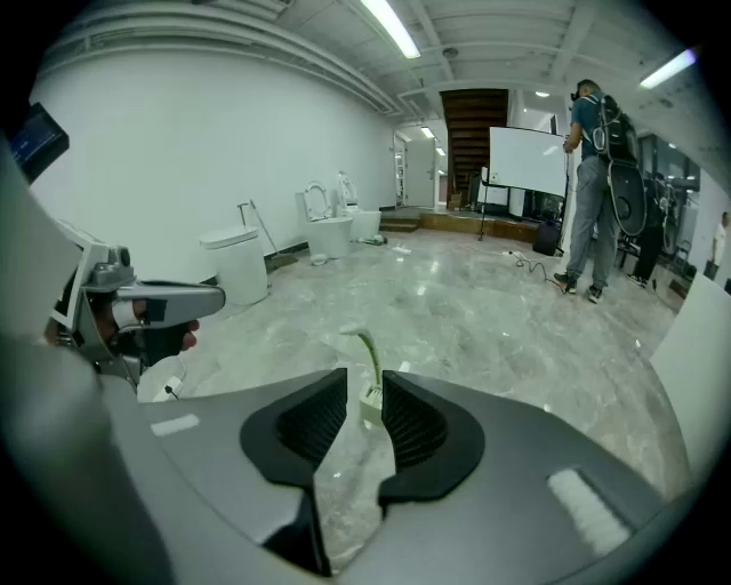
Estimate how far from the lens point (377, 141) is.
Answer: approx. 299.3 cm
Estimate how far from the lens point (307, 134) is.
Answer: approx. 175.1 cm
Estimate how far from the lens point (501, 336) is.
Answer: approx. 66.0 cm
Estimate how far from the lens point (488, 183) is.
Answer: approx. 193.6 cm
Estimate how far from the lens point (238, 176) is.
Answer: approx. 128.7 cm
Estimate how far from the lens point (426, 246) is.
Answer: approx. 199.1 cm
